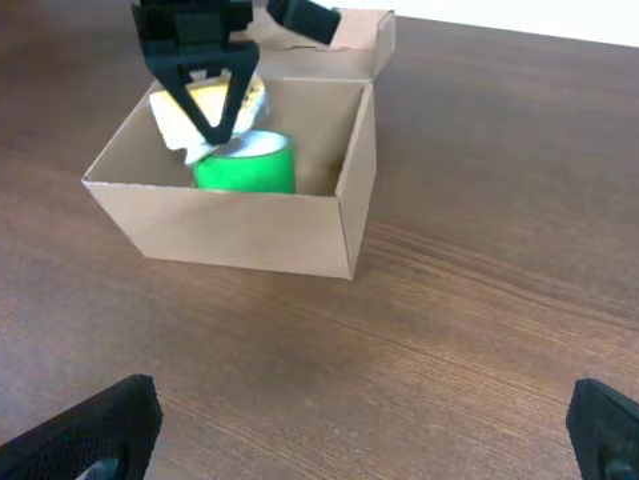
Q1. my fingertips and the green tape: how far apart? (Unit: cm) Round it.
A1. 28 cm

